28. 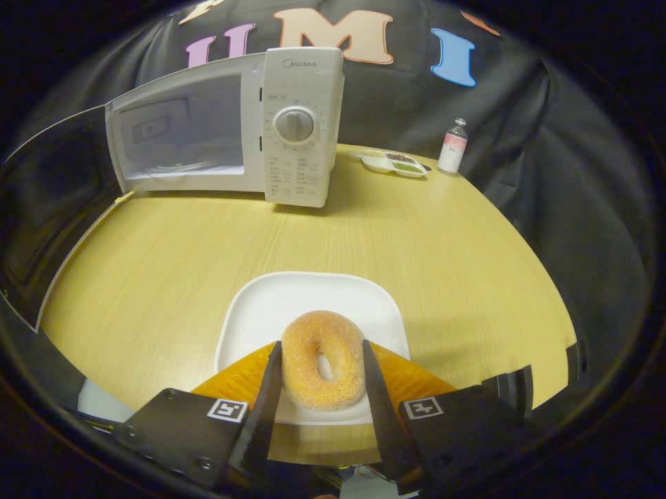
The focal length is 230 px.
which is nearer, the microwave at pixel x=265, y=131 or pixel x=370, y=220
the microwave at pixel x=265, y=131
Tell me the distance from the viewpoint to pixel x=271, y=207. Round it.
31 cm
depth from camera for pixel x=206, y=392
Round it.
7 cm
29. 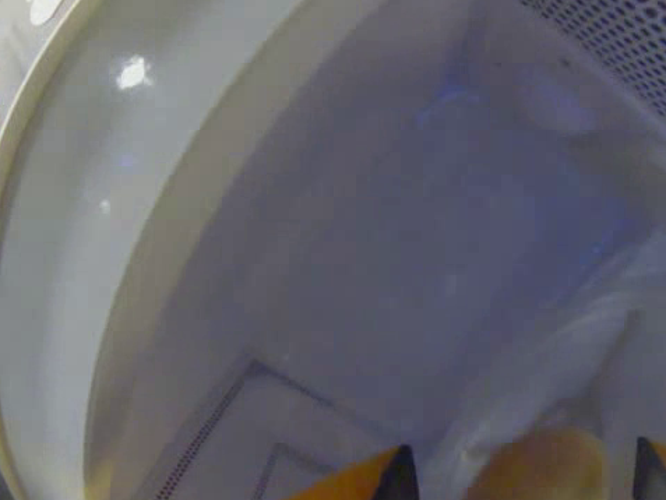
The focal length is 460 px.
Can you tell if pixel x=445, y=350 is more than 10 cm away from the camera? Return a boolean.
true
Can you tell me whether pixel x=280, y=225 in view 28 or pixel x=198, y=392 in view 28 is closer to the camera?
pixel x=198, y=392 in view 28
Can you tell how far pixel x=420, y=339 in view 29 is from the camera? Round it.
30 cm
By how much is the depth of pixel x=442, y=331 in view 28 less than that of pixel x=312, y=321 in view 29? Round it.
13 cm
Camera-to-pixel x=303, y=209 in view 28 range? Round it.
31 cm
